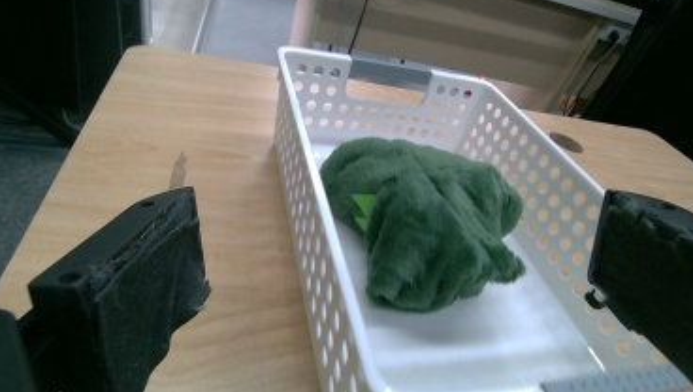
Could you tell me how far apart point 241,21 and point 46,134 really are? Tell me briefly.
=> The distance is about 5.1 feet.
Could you tell me how far apart point 417,34 and point 115,4 really are? Tell me briefly.
=> The distance is about 3.4 feet.
Could you tell me how far apart point 208,21 and point 571,38 really are? Tell me briefly.
=> The distance is about 6.3 feet.
Quick one: depth of point 115,4? Tell me briefly.
=> Its depth is about 3.9 feet.
Tell me how much more distant point 46,134 is than point 245,374. Tell me briefly.
=> Point 46,134 is farther by 3.4 feet.
